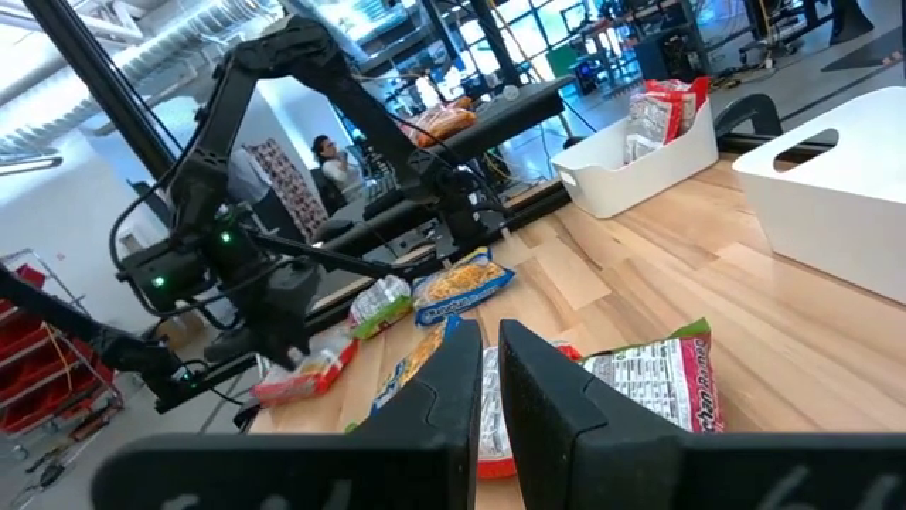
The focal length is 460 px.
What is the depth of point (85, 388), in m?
3.45
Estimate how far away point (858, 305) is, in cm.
29.9
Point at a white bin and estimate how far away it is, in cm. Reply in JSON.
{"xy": [828, 204], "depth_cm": 29.8}
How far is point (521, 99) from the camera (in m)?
0.96
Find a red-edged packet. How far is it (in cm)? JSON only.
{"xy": [285, 387], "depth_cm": 58.2}
